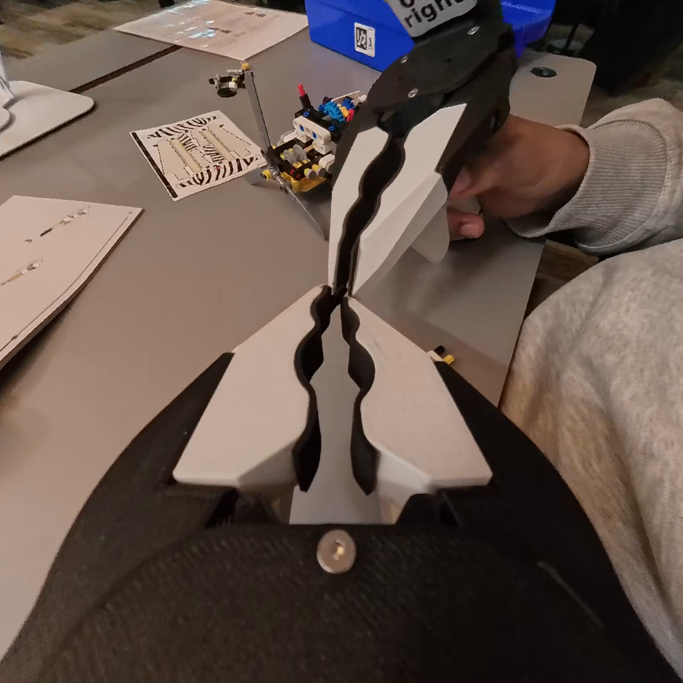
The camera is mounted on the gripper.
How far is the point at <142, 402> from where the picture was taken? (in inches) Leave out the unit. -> 7.7
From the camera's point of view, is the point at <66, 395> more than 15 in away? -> No
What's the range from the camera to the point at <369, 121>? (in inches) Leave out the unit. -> 7.2
